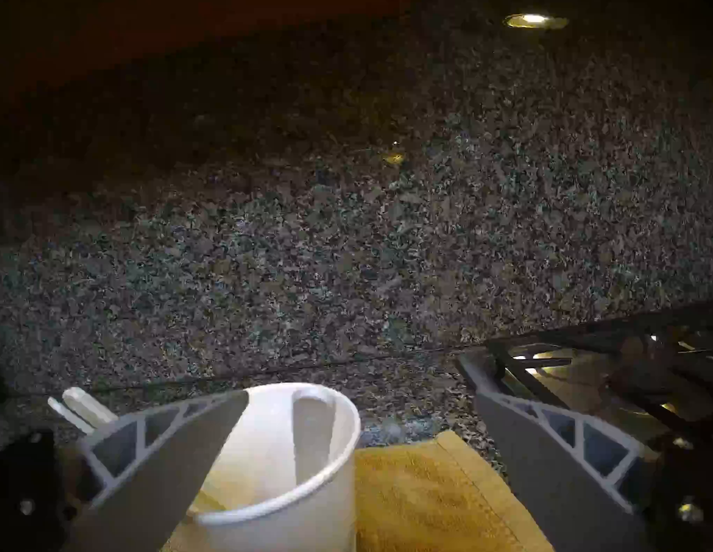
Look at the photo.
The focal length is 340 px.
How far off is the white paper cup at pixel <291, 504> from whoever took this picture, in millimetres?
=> About 93 millimetres
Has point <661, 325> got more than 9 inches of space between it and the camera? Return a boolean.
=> True
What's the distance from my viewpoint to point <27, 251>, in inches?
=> About 16.8 inches
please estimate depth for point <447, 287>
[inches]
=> About 18.3 inches
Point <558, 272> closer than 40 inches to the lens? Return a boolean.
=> True
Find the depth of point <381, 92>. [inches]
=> About 16.8 inches
